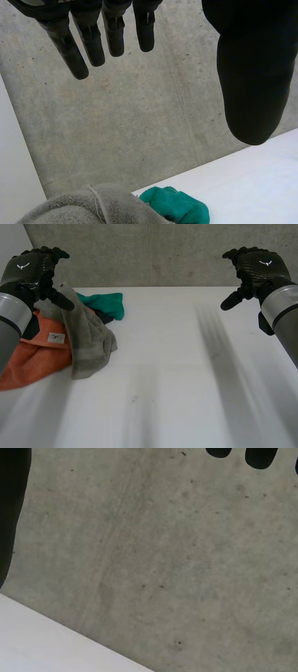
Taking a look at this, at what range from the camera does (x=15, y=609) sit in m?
0.724

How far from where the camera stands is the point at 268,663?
62.8 centimetres

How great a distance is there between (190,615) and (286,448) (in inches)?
14.15

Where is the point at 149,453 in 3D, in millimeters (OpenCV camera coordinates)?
(1, -211, 675)

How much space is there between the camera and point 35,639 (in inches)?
24.53

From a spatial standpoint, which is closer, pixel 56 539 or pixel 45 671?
pixel 45 671

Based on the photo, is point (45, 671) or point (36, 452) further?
point (36, 452)

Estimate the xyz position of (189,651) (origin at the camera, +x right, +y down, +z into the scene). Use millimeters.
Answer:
(81, 182, 668)

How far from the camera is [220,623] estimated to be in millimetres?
650

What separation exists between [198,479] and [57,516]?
31.0 cm

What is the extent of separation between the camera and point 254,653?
2.082ft

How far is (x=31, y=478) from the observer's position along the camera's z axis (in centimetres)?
75.0

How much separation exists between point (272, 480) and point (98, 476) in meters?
0.345

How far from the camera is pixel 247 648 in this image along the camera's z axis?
63.7cm

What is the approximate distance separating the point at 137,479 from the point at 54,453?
0.196 m

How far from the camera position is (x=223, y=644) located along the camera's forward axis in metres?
0.649

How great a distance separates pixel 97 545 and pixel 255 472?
1.133 ft

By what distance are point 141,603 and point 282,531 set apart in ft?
1.011

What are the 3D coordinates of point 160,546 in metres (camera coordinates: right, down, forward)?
(0.023, -0.026, 0.677)

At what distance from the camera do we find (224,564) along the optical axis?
64.3 cm

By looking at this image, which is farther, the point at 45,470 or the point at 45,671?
the point at 45,470
